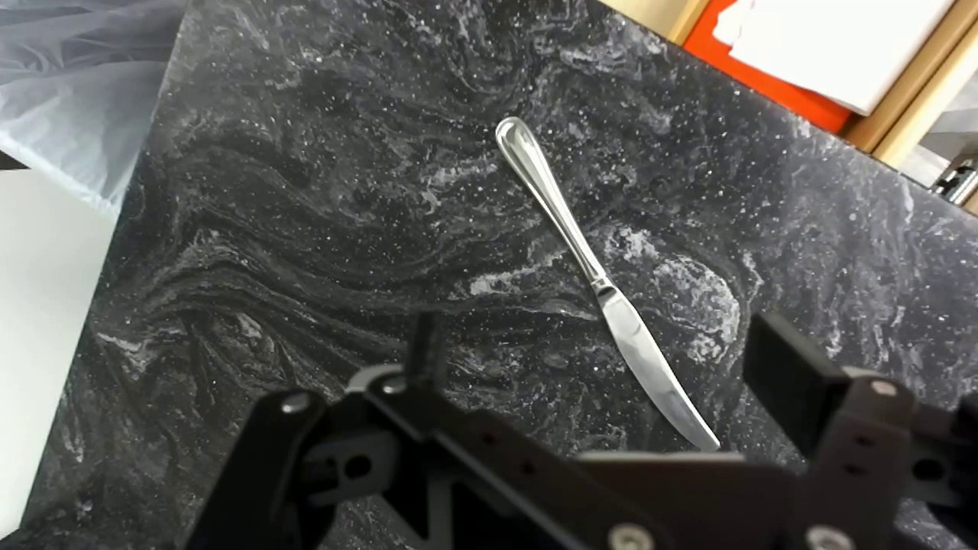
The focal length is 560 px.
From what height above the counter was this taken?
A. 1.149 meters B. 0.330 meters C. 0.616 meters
B
